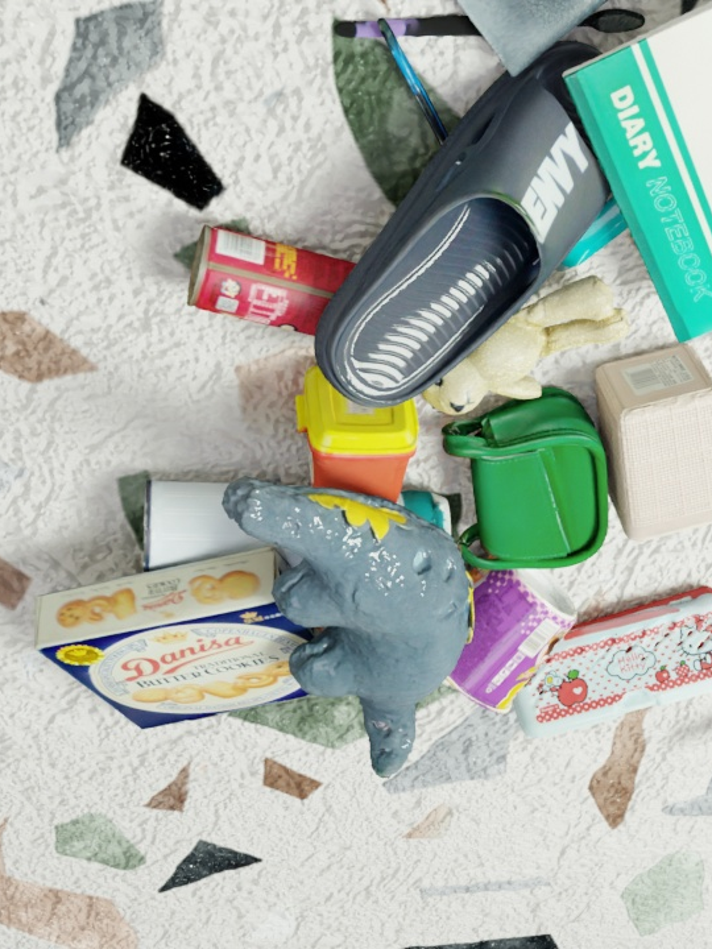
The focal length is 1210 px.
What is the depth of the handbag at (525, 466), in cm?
90.9
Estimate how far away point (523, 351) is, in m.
0.803
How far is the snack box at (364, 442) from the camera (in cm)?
84.4
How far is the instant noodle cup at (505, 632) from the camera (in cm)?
97.3
